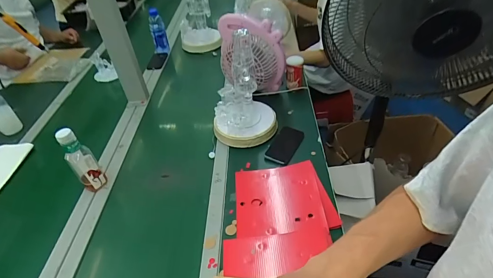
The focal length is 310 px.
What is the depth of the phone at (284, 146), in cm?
99.4
